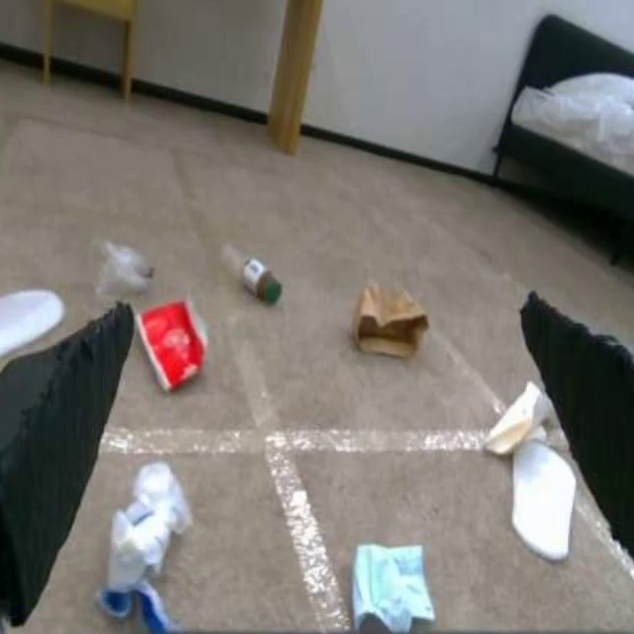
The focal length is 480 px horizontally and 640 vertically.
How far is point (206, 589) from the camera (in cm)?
54.3
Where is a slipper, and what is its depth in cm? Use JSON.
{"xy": [14, 319], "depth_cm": 78.6}
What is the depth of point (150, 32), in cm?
231.0
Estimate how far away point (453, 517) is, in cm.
73.9
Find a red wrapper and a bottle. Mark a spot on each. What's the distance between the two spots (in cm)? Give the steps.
Red wrapper: at (171, 329), depth ≈ 84.3 cm
Bottle: at (247, 268), depth ≈ 109.9 cm
Gap in the image plane ≈ 14.9 cm
Depth gap = 109.9 − 84.3 = 25.6 cm
Straight-line distance = √(gap in the image plane² + depth gap²) = √(14.9² + 25.6²) = 29.6 cm
